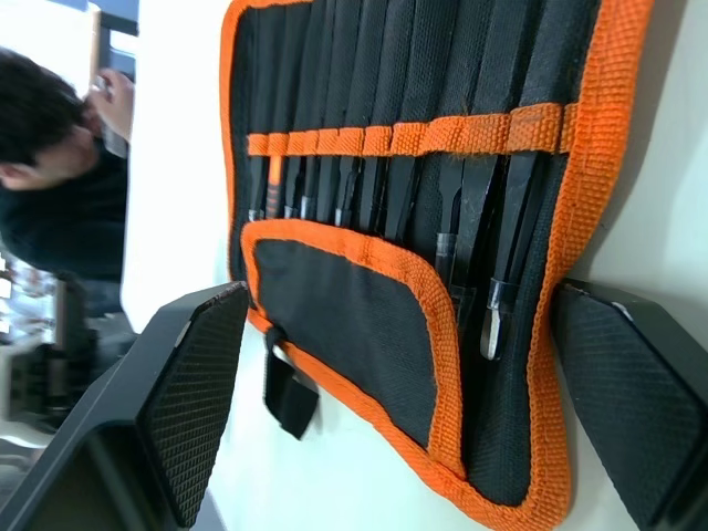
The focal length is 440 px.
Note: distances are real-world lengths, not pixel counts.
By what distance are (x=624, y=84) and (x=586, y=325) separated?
0.154ft

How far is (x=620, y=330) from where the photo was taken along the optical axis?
72 mm

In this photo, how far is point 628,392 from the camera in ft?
0.23

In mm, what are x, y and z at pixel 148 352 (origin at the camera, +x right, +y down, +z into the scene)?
(-31, 13, 66)

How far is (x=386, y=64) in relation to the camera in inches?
5.67

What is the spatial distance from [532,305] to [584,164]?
32mm

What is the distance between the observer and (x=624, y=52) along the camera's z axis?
8.4 cm

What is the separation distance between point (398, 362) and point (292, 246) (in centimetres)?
7.9

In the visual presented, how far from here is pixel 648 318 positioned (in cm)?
7.1

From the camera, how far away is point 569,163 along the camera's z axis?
0.09 meters

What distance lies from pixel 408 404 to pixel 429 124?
0.268 feet

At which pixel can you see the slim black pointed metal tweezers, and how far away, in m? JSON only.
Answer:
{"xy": [487, 222], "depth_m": 0.110}

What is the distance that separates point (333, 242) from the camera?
0.16m

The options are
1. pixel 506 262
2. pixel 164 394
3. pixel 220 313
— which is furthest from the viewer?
pixel 506 262

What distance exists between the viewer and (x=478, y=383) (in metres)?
0.11

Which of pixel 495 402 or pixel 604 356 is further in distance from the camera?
pixel 495 402

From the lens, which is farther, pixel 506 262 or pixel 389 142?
pixel 389 142

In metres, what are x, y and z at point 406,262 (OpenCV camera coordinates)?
(0.015, 0.000, 0.127)
